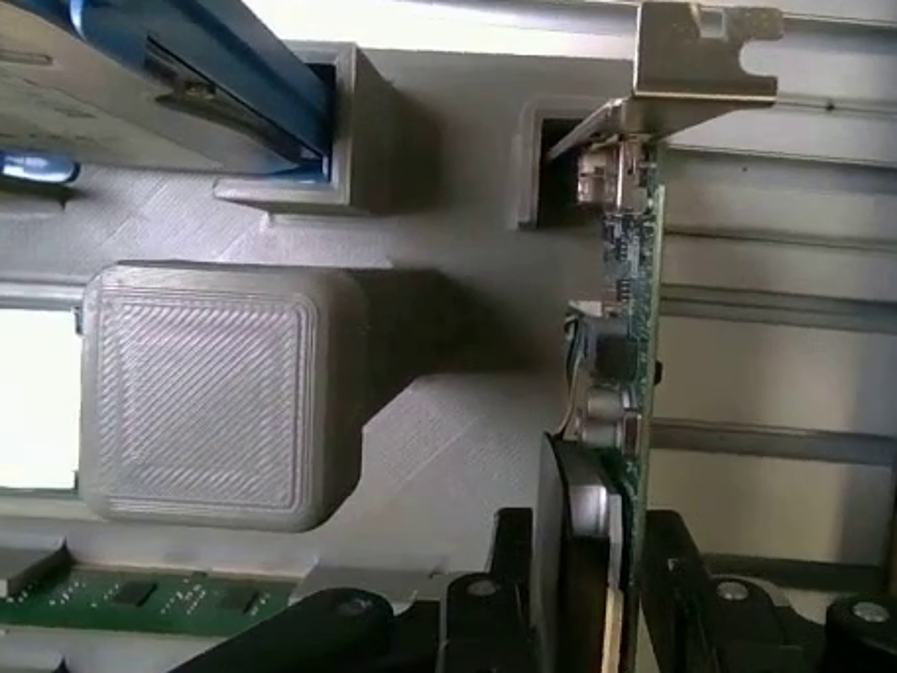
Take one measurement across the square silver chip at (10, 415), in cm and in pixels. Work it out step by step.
True size ≈ 5.3 cm
Opposite edges: (9, 493), (13, 304)
Size in the image = sqrt((13 - 9)^2 + (493 - 304)^2) = 189 px
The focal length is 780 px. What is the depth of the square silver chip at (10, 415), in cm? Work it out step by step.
Distance = focal length * true size / size in the image = 780 * 5.3 / 189 = 21.9 cm
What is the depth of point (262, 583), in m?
0.22
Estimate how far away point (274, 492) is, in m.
0.08
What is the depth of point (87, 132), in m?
0.17
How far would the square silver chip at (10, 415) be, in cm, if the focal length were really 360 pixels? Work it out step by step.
Distance = focal length * true size / size in the image = 360 * 5.3 / 189 = 10.1 cm
